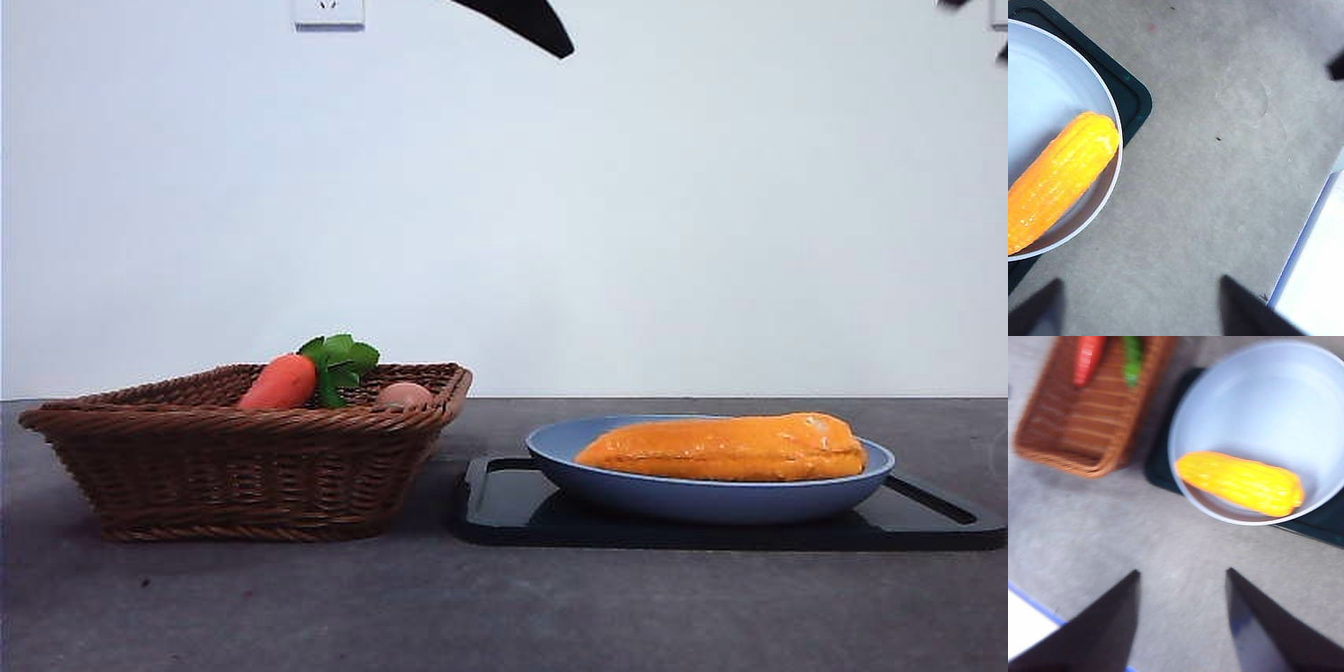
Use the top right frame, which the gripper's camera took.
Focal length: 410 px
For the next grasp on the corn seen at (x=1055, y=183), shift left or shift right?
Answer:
Left, as far as I can tell.
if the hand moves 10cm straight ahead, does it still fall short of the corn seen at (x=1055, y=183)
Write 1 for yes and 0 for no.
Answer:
1
